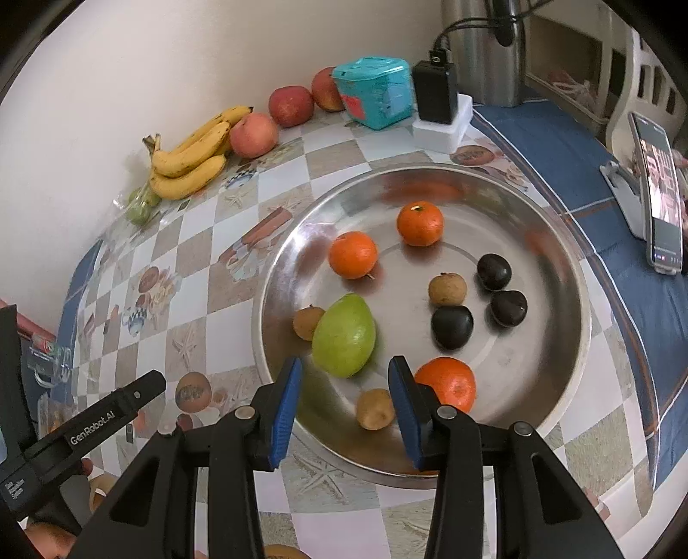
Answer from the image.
What's the camera depth reading for the spot at pixel (480,151)?
Answer: About 9.1 inches
I need to know: is the spot at pixel (231,325) nearer the camera than the spot at pixel (332,154) is? Yes or no?
Answer: Yes
Who is nearer to the camera, the spot at pixel (342,130) or the spot at pixel (453,102)?
Answer: The spot at pixel (453,102)
How far does the spot at pixel (480,151) sit from the spot at pixel (231,325)?
Answer: About 12.4 inches
depth check: the spot at pixel (560,387) beyond the spot at pixel (295,245)? Yes or no?
Answer: No
How far off is the spot at pixel (342,130) from the spot at pixel (453,102)?
Answer: About 6.3 inches
